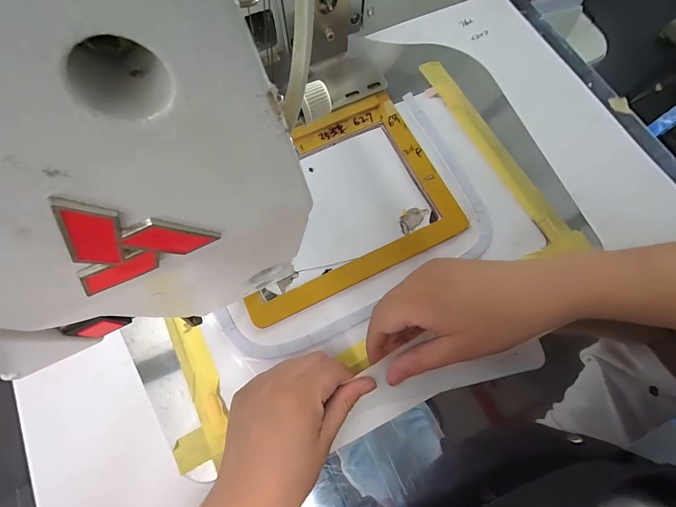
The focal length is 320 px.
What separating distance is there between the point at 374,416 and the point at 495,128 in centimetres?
32.2

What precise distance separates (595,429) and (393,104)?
39.2cm

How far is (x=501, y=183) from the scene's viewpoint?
0.311m

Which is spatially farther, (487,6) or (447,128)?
(487,6)

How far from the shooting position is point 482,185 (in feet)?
1.021

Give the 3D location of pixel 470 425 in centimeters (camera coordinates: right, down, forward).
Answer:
(21.4, 27.7, 51.2)

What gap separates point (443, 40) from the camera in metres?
0.369

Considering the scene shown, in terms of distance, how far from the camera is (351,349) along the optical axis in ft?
0.883

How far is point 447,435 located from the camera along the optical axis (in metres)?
0.524

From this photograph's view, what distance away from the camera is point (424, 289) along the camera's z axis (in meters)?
0.216

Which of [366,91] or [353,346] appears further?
[366,91]

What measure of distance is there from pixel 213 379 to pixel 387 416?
14.4cm

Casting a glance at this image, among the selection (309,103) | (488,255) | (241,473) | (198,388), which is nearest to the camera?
(309,103)

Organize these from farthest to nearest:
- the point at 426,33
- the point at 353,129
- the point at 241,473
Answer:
the point at 426,33
the point at 353,129
the point at 241,473

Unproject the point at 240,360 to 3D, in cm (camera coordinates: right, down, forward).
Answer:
(-8.1, 8.9, 26.4)

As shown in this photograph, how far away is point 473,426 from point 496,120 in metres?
0.454

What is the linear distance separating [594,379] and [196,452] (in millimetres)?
389

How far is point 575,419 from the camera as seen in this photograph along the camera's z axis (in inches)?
13.54

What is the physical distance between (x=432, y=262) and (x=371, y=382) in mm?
100

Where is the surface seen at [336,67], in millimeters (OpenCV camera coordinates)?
(-2, -198, 337)

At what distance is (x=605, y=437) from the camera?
308mm

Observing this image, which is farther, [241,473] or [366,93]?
[366,93]

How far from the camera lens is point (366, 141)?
1.067 ft
